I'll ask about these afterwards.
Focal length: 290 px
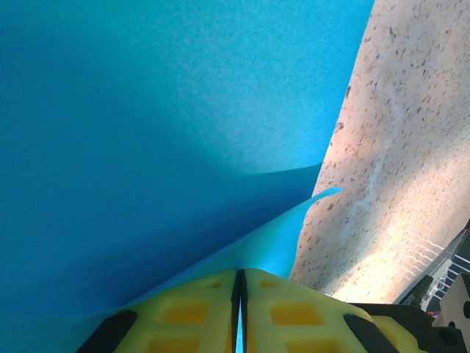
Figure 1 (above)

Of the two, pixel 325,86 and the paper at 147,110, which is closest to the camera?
the paper at 147,110
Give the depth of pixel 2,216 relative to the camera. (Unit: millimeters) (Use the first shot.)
43 mm
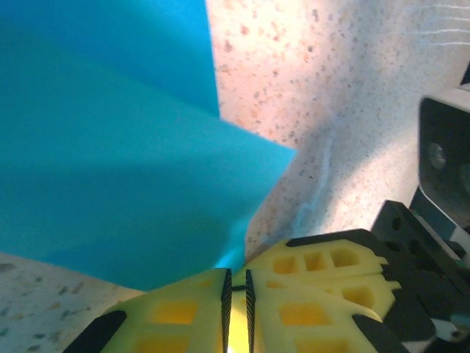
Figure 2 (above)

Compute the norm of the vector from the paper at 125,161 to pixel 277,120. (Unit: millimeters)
59 mm
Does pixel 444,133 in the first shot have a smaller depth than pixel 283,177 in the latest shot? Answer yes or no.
no
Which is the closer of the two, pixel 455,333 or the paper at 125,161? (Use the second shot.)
the paper at 125,161
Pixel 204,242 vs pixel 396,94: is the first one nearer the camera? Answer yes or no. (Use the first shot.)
yes
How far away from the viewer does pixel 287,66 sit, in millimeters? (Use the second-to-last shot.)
69 mm
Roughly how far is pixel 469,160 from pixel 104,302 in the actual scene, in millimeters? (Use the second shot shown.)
115 mm
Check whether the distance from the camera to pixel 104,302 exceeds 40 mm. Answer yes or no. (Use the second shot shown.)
yes
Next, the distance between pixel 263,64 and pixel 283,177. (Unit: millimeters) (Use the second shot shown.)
51 mm
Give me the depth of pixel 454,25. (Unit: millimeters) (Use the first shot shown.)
125 mm
